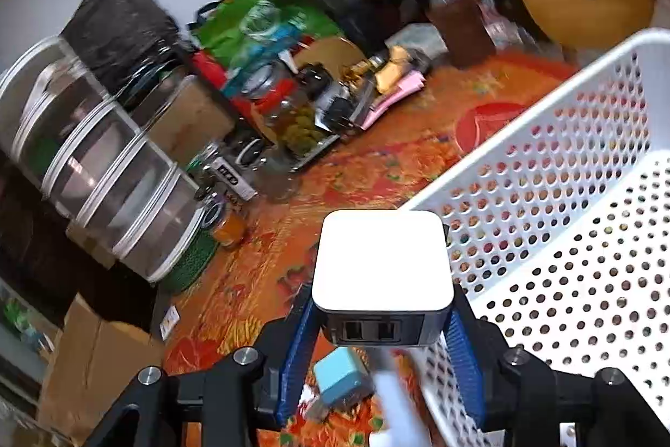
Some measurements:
in this photo, which way does the white charger block at (382, 264) have to slide to end up at the white perforated basket at (663, 211): right or left?
Right
Does the width of the white charger block at (382, 264) fall short of 8.4 cm? (yes/no)
Yes
If the white perforated basket at (663, 211) were pushed to the white charger block at (382, 264), would it move closer to the viewer or farther from the viewer?
Closer
